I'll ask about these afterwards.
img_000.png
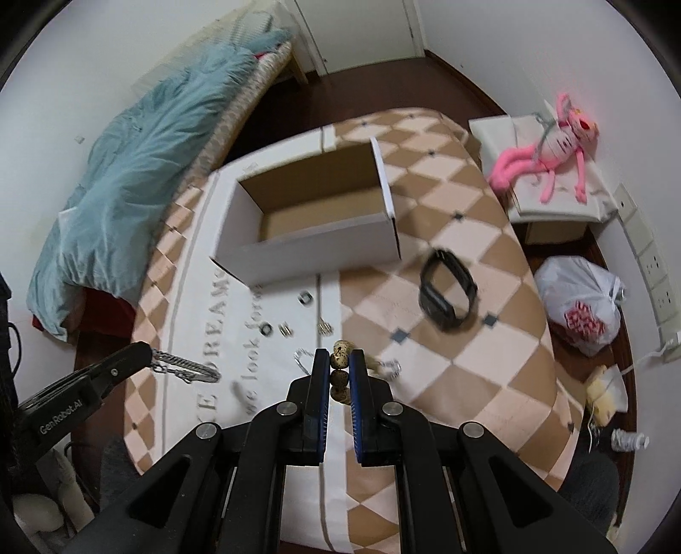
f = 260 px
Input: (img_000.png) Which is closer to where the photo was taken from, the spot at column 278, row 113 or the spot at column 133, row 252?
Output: spot at column 133, row 252
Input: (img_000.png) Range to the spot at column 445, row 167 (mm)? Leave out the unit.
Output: 290
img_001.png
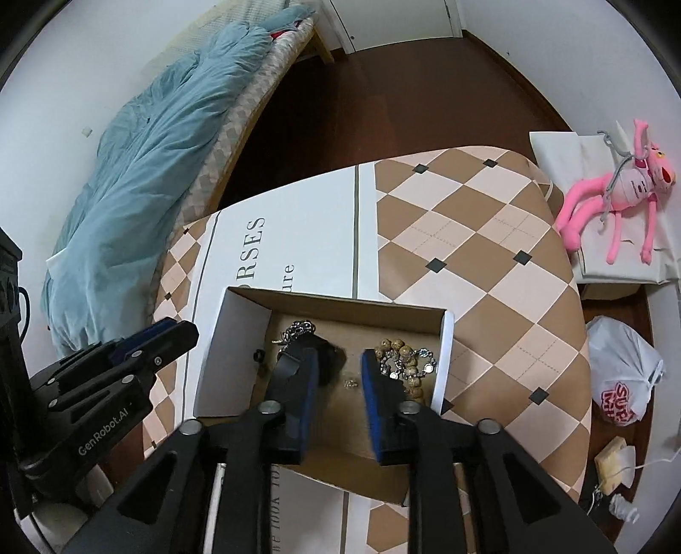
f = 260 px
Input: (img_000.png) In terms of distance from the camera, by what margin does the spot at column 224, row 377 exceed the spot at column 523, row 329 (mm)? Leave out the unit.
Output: 75
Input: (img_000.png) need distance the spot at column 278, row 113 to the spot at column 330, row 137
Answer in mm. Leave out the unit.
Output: 1527
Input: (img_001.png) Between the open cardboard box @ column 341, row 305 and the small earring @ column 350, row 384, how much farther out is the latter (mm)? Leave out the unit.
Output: 35
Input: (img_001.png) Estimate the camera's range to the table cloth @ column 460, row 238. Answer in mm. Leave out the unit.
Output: 220
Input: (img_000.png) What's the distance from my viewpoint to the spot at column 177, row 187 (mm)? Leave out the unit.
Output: 505
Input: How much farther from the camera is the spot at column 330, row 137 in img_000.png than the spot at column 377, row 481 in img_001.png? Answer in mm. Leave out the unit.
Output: 255
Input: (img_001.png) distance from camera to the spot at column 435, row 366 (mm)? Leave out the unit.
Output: 190
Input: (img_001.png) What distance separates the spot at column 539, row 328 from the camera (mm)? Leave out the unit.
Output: 167
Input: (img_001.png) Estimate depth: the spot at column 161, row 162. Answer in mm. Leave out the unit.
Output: 382
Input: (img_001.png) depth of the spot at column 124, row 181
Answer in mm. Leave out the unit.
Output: 347
